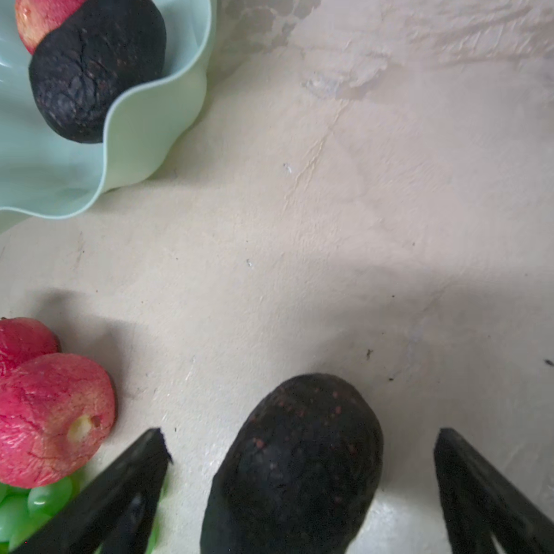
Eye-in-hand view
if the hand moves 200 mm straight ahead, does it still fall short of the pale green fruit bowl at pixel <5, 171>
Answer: No
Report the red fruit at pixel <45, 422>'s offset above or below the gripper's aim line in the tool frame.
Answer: It's 31 mm down.
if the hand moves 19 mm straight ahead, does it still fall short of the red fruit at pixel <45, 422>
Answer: Yes
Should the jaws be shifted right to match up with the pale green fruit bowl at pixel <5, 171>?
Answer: No
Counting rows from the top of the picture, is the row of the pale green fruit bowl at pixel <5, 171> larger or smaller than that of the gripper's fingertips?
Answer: The row number is smaller for the pale green fruit bowl at pixel <5, 171>.
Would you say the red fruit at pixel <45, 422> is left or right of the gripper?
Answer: It's left for the red fruit at pixel <45, 422>.
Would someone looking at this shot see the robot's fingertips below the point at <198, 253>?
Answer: Yes.
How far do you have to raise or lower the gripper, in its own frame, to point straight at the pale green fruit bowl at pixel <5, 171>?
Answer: It's 52 mm up.
